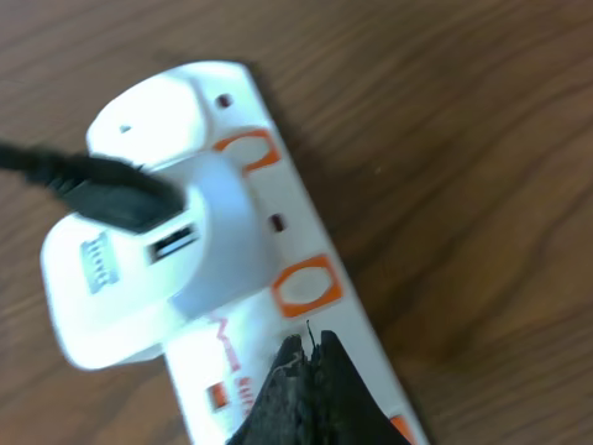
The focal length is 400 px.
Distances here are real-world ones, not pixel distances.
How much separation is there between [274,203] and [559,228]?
0.331ft

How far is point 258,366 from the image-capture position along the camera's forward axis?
124mm

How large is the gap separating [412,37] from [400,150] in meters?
0.053

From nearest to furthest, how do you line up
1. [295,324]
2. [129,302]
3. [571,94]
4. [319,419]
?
[319,419]
[129,302]
[295,324]
[571,94]

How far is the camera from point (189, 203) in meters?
0.106

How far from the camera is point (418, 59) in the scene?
169mm

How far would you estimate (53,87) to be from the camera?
0.695ft

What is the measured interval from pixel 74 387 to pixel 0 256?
7.7 centimetres

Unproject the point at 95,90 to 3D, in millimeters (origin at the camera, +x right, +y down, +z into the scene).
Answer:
(-103, -68, 204)

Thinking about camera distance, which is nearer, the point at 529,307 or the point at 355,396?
the point at 355,396

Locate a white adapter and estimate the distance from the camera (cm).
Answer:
(147,278), 10.5 cm

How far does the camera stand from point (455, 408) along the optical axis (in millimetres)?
133

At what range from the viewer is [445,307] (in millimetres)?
142

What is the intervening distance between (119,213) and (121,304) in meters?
0.025

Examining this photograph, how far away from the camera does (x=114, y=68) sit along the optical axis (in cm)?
20.6

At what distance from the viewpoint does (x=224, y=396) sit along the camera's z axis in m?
0.125

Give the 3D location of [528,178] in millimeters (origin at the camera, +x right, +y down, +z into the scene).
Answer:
(86, -16, 147)

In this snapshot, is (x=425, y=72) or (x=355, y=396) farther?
(x=425, y=72)
